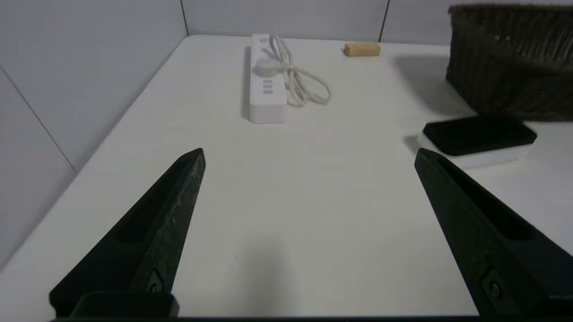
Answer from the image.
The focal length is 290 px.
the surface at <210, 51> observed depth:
54 cm
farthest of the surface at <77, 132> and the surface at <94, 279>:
the surface at <77, 132>
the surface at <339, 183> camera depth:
33 cm
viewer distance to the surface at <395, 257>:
27 cm
